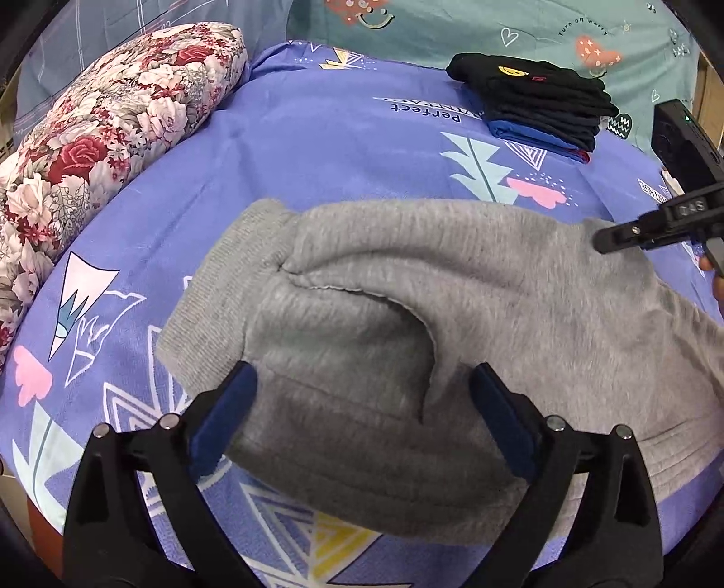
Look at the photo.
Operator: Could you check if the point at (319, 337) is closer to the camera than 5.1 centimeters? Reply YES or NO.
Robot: NO.
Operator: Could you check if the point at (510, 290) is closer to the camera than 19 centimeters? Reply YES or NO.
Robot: YES.
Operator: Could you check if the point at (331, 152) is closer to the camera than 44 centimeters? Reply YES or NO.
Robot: YES.
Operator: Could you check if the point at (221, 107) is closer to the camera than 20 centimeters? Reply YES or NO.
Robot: NO.
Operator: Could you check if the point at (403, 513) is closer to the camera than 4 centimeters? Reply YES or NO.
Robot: NO.
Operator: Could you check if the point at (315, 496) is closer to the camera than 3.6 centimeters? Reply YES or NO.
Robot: NO.
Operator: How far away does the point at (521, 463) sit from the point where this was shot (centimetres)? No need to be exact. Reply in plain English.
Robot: I'd say 6 centimeters.
